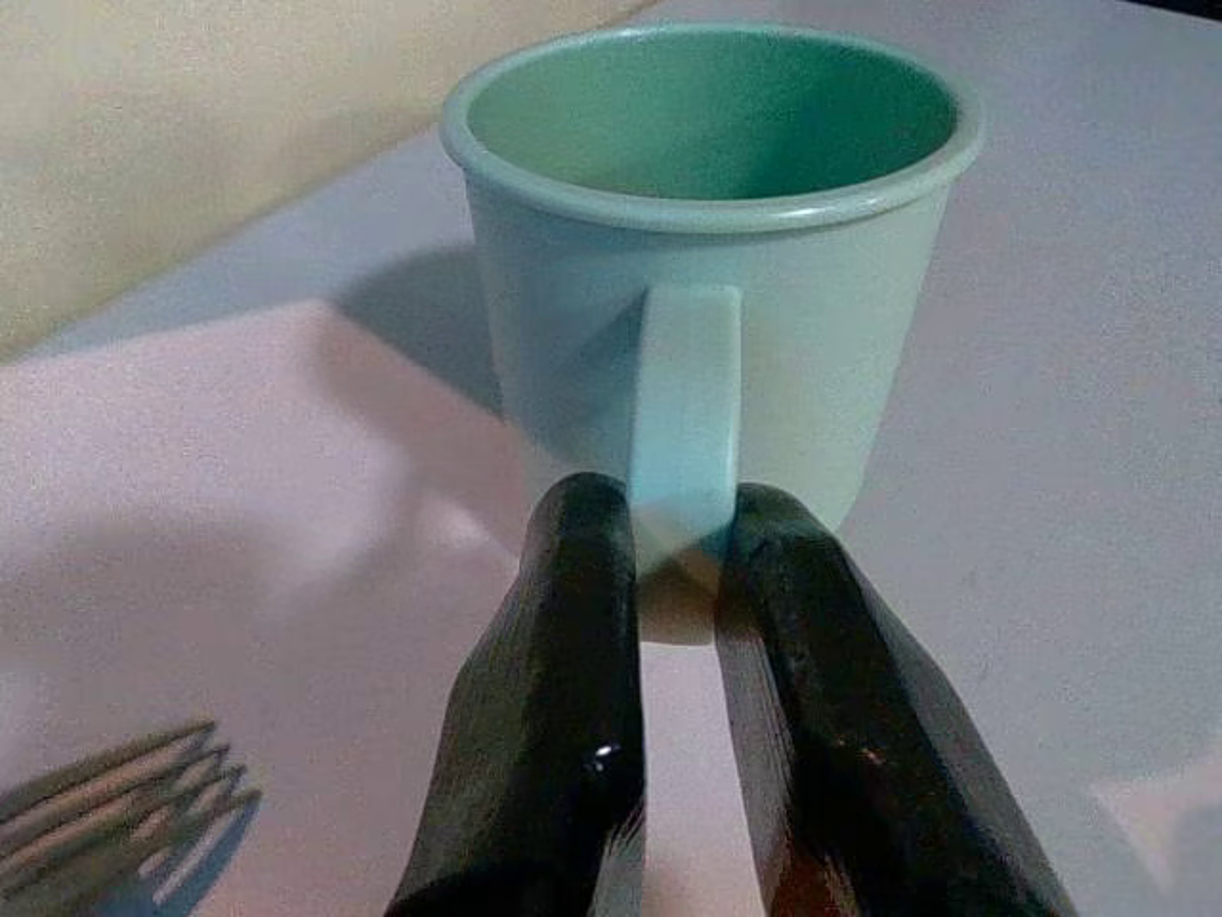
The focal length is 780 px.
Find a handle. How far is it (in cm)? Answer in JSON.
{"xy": [690, 377], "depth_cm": 9.1}
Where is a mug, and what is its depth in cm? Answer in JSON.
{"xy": [749, 276], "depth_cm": 10.0}
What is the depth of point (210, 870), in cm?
13.1
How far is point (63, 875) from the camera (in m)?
0.124
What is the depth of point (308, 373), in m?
0.211
